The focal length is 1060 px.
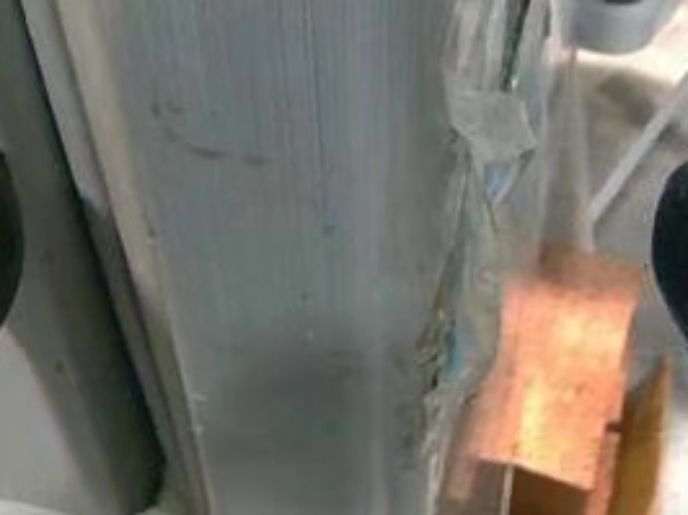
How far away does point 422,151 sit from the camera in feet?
0.350

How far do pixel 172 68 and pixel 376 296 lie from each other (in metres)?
0.038

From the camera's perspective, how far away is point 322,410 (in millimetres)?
123

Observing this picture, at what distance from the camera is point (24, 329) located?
0.123 m

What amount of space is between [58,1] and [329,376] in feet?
0.168

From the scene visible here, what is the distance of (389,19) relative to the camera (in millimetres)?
92

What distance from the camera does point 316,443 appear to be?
0.419ft

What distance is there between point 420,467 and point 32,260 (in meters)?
0.058

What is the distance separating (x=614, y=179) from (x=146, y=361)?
830 mm

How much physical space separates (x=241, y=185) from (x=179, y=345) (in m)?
0.023

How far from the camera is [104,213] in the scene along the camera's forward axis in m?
0.112

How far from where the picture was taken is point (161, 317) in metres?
0.118

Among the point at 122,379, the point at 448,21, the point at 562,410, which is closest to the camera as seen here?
the point at 448,21

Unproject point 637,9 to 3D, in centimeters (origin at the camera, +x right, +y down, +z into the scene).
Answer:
(21.1, -17.9, 75.8)

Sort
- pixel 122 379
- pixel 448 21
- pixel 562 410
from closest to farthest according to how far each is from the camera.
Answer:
pixel 448 21
pixel 122 379
pixel 562 410

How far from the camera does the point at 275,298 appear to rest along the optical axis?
0.376ft

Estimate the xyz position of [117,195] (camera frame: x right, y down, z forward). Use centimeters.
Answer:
(-2.3, -0.6, 10.7)

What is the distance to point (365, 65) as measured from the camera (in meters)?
0.095

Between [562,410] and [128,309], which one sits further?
[562,410]

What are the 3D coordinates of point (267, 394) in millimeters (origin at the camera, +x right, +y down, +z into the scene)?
(-9, 15, 121)

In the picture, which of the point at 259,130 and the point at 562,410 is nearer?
the point at 259,130

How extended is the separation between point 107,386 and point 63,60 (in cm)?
5.3

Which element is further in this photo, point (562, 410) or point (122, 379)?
point (562, 410)
